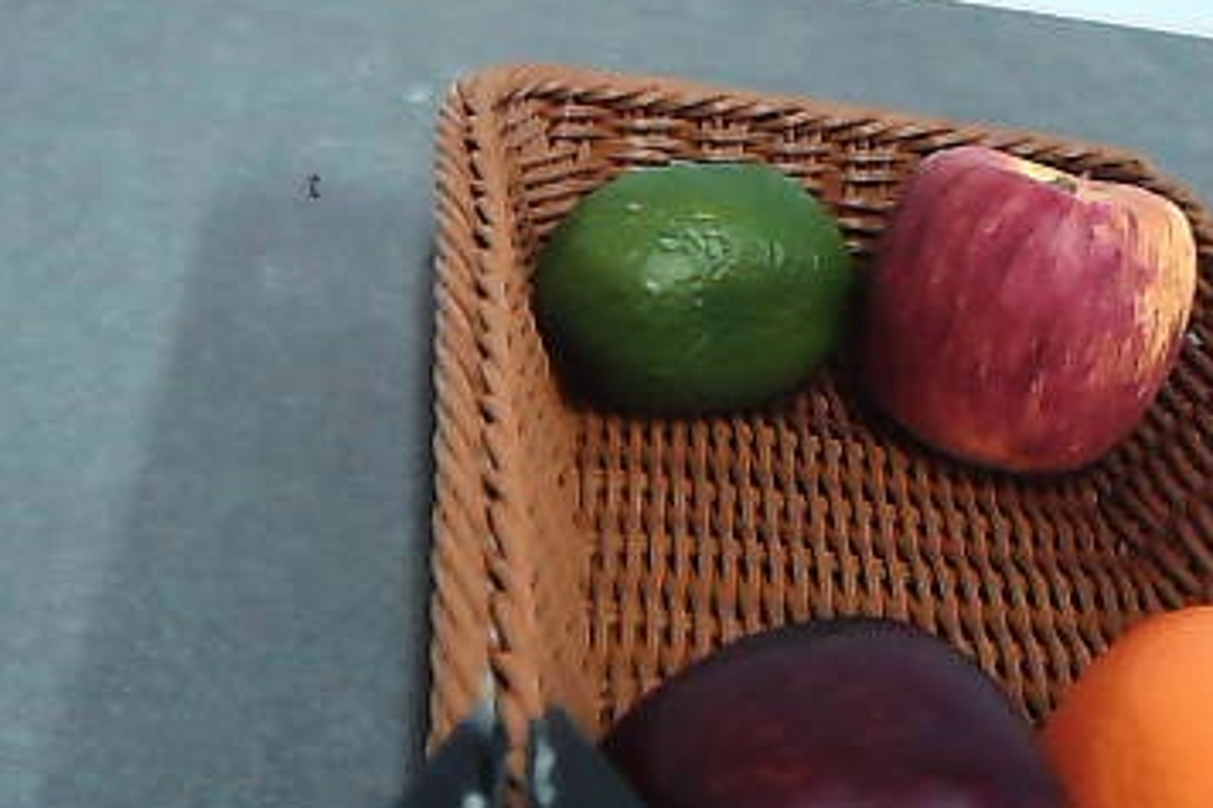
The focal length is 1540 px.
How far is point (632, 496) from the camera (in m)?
0.340
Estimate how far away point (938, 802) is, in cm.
19.8
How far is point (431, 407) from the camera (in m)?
0.377
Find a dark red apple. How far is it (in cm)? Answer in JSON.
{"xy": [850, 782], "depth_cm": 19.7}
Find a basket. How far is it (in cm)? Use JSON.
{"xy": [608, 547], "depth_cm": 32.2}
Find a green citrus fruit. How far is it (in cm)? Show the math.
Pixel: (693, 281)
Edges: (693, 165), (693, 414)
Size in the image = 414 - 165 = 249 px
Real size ≈ 5.7 cm
Distance from the camera = focal length · real size / size in the image = 1540 · 5.7 / 249 = 35.3 cm
